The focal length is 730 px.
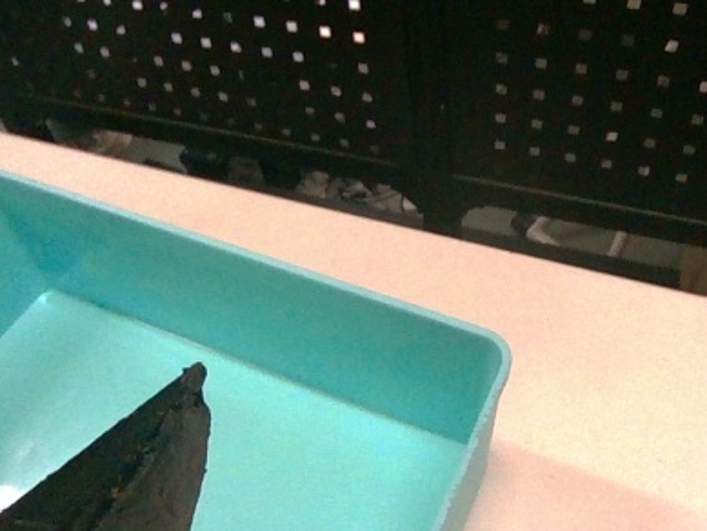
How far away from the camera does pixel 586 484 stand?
1.199ft

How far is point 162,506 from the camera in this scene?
3.58 inches

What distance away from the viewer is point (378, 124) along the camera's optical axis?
784 mm

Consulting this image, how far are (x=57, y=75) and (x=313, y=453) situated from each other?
28.71 inches

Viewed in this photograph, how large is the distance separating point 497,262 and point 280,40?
15.89 inches

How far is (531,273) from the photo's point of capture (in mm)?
453

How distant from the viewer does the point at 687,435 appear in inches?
14.68

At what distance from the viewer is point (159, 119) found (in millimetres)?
918

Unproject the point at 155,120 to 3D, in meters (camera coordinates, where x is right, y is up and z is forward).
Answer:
(-0.240, 0.178, 0.921)

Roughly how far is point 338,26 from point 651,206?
1.199ft

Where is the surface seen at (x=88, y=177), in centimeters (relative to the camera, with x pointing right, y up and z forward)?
(-20.0, 6.8, 58.0)

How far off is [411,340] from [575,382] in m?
0.13

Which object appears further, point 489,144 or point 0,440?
point 489,144

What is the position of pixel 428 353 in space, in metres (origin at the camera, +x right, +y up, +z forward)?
(0.034, -0.040, 0.330)

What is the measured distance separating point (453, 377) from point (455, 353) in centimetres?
2.0

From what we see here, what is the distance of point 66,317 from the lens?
0.47 meters

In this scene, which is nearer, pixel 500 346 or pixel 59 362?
pixel 500 346

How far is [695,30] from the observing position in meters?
0.57

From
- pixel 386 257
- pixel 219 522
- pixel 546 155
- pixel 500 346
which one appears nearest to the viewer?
pixel 500 346

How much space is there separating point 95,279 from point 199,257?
109 mm

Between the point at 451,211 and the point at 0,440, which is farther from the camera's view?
the point at 451,211

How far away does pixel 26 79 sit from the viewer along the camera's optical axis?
3.177 feet

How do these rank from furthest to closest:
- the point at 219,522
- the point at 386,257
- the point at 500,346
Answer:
the point at 386,257
the point at 219,522
the point at 500,346
